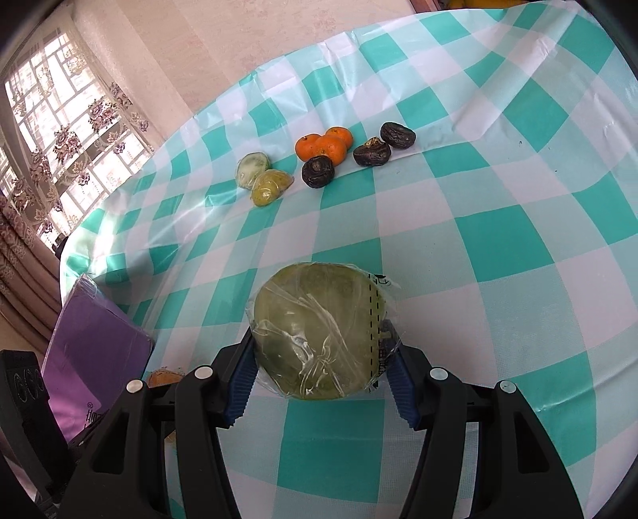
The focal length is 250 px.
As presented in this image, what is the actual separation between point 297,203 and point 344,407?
21.4 centimetres

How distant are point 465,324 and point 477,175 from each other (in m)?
0.137

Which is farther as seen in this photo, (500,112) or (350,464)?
(500,112)

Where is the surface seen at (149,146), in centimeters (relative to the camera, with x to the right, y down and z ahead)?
(-90.3, -62.0, 94.7)

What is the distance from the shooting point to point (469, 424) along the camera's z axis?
0.079 meters

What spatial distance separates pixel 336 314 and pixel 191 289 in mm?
239

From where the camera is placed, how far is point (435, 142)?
227mm

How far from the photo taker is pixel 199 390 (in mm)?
65

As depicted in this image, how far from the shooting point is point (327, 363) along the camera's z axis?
0.091m

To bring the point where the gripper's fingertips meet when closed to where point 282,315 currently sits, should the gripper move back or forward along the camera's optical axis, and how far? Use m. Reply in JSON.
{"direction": "back", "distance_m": 0.032}

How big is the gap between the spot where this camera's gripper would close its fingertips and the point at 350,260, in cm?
6.5

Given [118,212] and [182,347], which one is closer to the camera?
[182,347]

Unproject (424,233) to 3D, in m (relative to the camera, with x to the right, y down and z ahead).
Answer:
(0.073, -0.022, 0.161)

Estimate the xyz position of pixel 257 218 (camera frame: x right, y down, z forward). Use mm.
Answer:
(-78, -57, 294)

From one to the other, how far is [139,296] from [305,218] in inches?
13.85

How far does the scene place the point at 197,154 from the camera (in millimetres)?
412

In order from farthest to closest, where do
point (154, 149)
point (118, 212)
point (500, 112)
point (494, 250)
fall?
point (154, 149) > point (118, 212) > point (500, 112) > point (494, 250)

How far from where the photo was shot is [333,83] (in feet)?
0.980

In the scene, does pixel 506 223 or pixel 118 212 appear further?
pixel 118 212

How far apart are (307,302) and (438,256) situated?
0.095 m

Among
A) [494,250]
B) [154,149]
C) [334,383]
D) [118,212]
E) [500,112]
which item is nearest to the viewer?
[334,383]

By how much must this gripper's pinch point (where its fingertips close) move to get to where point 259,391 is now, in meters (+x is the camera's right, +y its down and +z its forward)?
(-0.041, 0.046, 0.012)

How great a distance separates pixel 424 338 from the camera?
0.118 metres

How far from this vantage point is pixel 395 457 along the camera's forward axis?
8.4 centimetres

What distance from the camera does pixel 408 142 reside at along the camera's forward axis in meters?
0.232

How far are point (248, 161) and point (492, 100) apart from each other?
35.1 centimetres

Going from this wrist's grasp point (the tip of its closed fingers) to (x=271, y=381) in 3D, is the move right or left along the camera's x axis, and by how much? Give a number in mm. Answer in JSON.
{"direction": "left", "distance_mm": 23}
